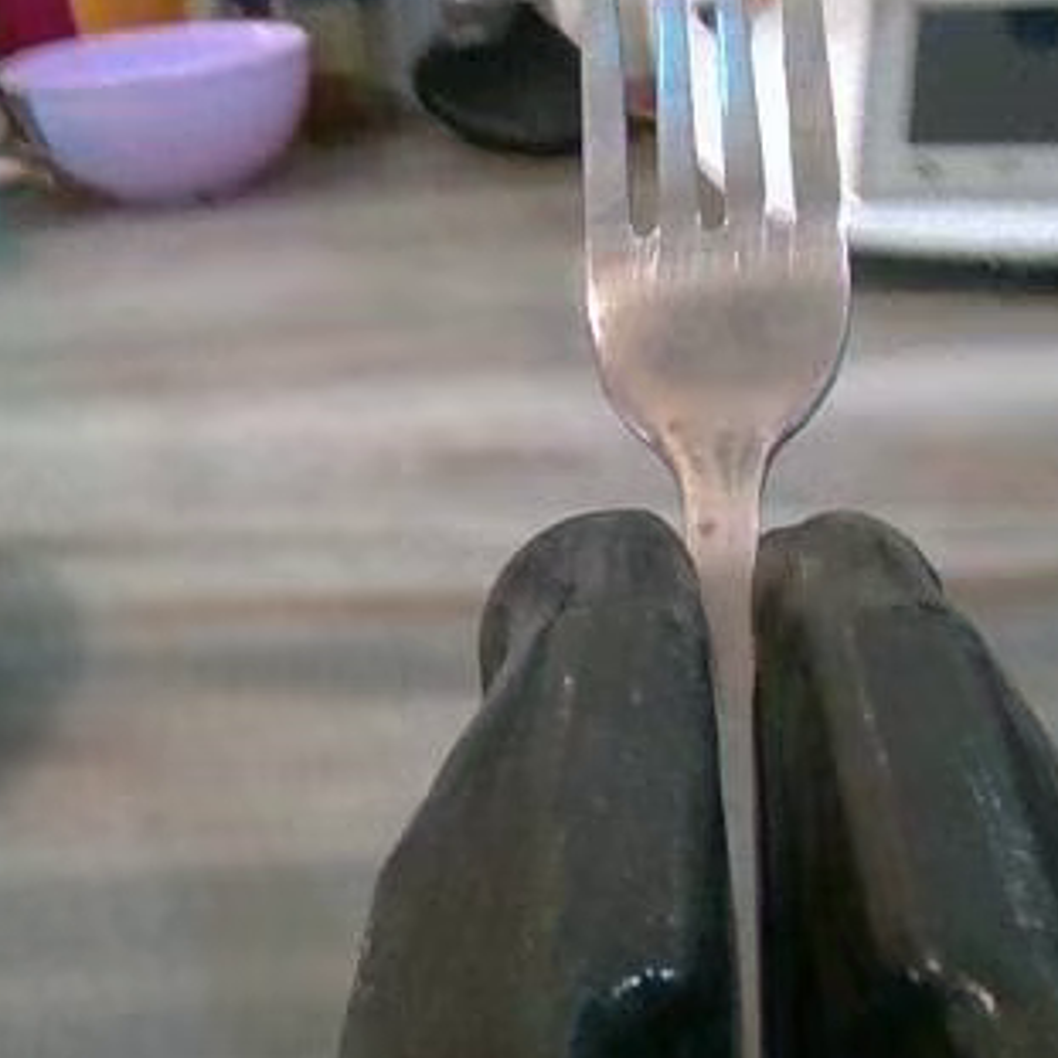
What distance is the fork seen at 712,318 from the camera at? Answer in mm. 124
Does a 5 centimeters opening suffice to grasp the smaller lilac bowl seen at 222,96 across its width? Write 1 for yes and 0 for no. 0
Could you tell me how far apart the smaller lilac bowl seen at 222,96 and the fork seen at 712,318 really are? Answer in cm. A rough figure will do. 52
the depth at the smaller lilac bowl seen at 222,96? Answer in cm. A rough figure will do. 59
